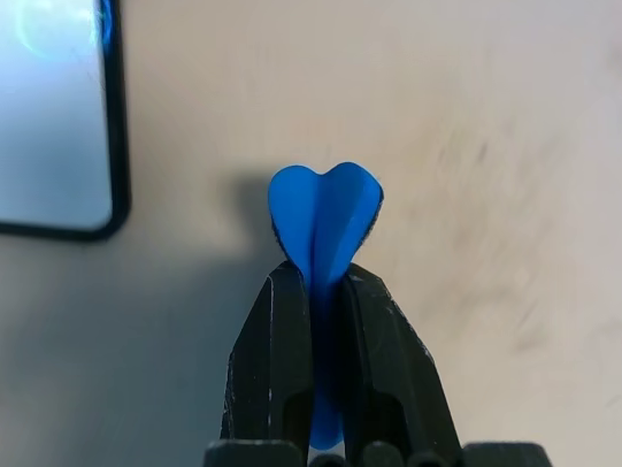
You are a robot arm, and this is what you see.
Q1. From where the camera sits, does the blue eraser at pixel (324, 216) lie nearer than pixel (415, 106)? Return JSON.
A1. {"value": true}

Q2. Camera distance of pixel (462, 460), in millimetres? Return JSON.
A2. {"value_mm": 64}

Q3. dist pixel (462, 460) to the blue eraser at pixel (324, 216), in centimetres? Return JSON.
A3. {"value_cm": 6.2}

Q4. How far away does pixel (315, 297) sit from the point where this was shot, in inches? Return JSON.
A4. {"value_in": 4.2}

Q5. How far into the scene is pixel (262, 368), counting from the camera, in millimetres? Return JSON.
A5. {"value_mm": 81}

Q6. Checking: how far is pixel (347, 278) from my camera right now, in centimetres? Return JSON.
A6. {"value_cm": 10.5}

